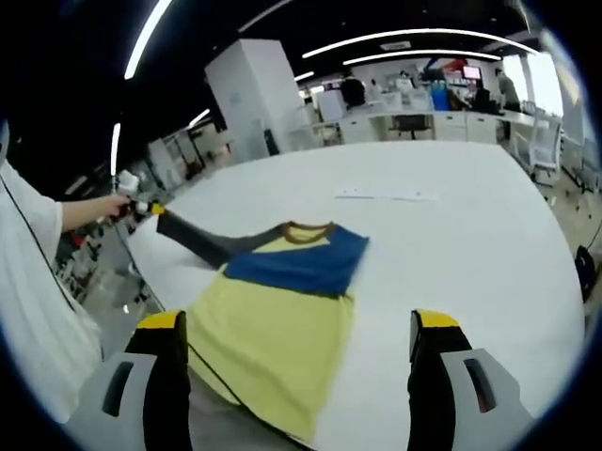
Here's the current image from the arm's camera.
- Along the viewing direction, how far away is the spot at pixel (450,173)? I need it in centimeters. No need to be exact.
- 51 cm
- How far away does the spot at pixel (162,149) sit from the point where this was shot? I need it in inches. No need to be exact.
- 191 in
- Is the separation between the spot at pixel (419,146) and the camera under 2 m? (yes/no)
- yes
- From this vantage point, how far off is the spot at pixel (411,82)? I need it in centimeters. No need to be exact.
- 392 cm
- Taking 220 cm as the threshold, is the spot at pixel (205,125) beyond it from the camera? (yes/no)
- yes
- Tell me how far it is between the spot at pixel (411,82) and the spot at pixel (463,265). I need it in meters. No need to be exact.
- 6.33 m
